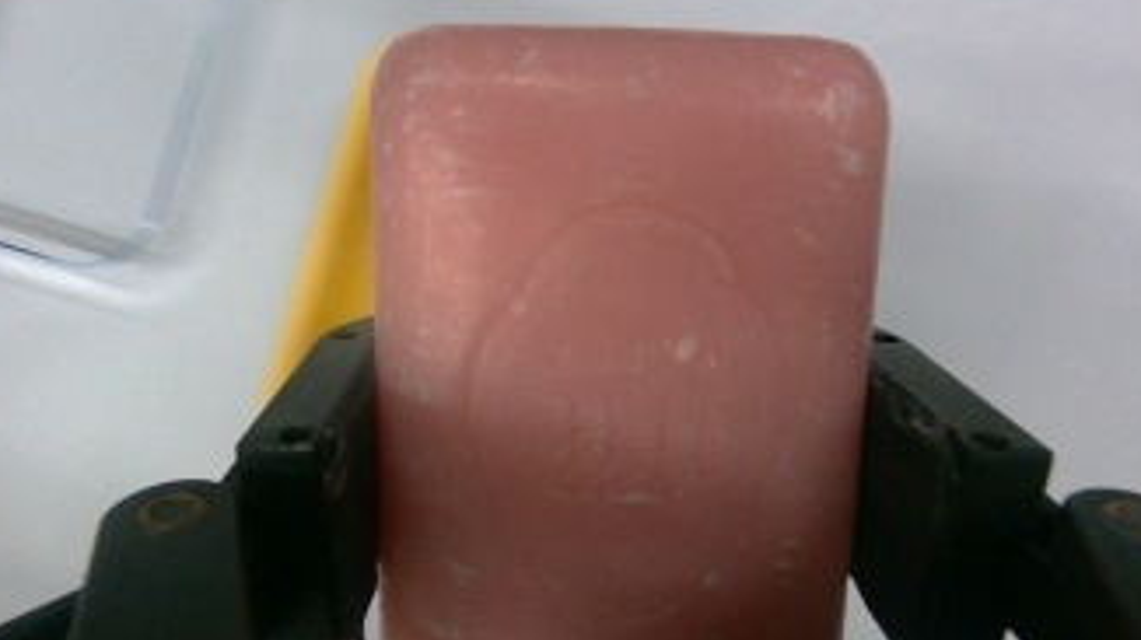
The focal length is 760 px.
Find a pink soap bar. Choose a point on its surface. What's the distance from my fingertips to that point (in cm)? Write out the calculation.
Where the fingertips would meet: pixel (586, 397), depth ≈ 11.2 cm
Pink soap bar: pixel (628, 173), depth ≈ 6.7 cm
Forward = object depth − fingertip depth = 6.7 − 11.2 = -4.5 cm
Right of the fingertips ≈ 0.0 cm
Down from the fingertips ≈ -2.3 cm
Total distance = √(forward² + right² + down²) = √((-4.5)² + 0.0² + (-2.3)²) = 5.1 cm
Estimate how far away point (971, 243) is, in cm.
23.5
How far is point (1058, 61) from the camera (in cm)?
23.5
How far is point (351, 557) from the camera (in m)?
0.071
